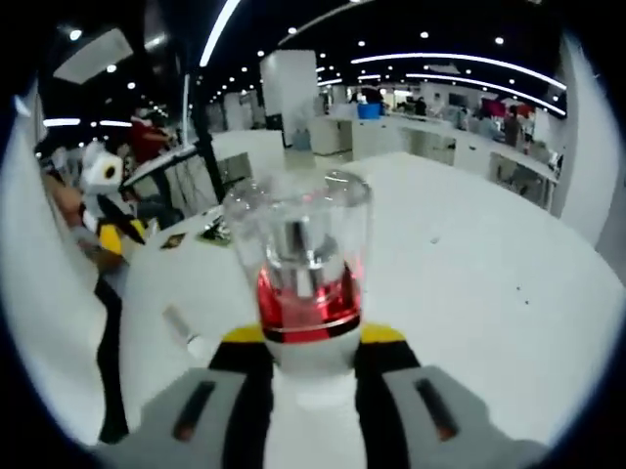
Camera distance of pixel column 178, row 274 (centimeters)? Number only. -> 33.0
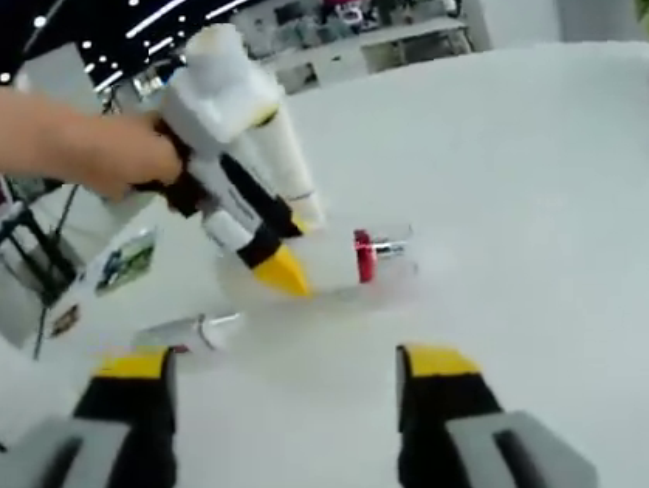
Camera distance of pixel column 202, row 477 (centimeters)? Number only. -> 17.3
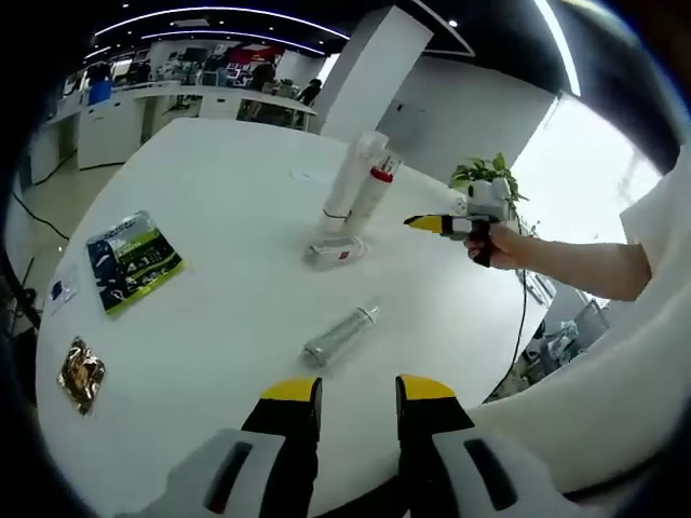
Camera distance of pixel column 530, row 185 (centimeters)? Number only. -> 173.9
